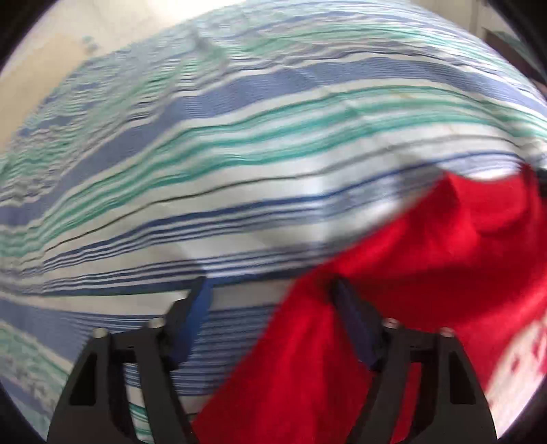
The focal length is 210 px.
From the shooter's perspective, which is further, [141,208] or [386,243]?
[141,208]

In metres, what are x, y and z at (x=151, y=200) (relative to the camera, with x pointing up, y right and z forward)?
(0.017, -0.078, 0.122)

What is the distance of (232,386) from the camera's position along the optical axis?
0.075 metres

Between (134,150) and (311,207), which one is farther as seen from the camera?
(134,150)

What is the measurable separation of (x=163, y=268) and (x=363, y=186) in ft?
0.365

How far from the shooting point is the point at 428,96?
0.104 metres

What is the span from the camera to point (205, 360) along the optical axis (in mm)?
82

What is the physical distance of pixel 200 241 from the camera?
10.2 cm

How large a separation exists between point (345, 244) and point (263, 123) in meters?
0.090

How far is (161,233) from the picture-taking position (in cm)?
11.0

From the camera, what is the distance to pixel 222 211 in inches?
4.17

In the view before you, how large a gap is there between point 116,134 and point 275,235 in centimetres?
23.5

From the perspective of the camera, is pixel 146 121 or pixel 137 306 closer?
pixel 137 306

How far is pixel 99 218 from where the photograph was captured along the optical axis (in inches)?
5.24

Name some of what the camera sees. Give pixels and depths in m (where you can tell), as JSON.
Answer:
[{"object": "striped bed", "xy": [239, 143], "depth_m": 0.121}, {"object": "small red sweater", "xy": [427, 260]}]

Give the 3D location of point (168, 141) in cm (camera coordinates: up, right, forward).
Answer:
(6.6, -8.0, 14.2)

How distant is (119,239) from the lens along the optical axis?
0.118m

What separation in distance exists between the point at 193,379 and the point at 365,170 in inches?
5.36
